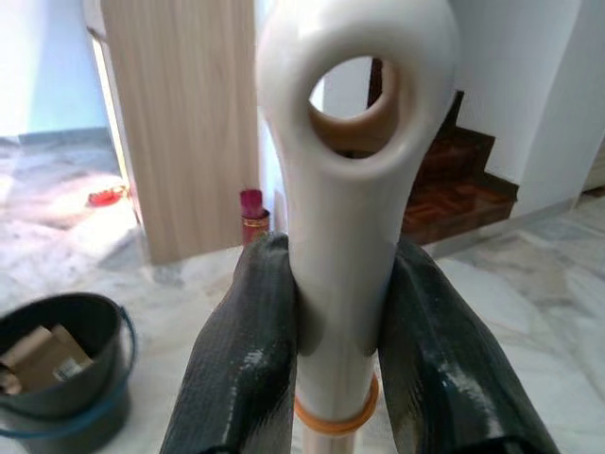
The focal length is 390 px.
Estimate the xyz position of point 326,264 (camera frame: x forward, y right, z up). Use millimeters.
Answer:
(67, 3, -7)

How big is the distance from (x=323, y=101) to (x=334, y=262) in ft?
2.96

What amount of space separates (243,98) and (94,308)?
0.75 m

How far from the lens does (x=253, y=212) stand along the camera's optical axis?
4.010 ft

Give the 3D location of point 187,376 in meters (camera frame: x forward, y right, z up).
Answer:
(0.061, -0.019, -0.024)

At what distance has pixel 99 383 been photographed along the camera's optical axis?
2.539ft

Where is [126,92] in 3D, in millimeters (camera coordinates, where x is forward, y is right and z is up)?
(1063, -500, 371)

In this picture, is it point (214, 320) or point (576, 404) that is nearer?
point (214, 320)

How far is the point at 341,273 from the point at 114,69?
3.847 feet

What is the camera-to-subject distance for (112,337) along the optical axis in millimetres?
767

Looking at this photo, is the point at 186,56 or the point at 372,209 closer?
the point at 372,209

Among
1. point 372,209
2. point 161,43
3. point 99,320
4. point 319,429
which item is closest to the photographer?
point 372,209

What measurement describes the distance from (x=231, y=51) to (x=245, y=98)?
0.14 meters

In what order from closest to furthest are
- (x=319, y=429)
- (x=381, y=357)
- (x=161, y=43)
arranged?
(x=381, y=357)
(x=319, y=429)
(x=161, y=43)

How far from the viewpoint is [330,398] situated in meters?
0.09

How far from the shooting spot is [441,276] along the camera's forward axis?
75 mm

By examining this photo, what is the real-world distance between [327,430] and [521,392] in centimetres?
5.9

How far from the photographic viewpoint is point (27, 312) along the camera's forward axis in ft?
2.70

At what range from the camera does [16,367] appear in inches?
31.45

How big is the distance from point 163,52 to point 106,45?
141mm

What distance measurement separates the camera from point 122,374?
0.82 meters

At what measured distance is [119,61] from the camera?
3.358 feet
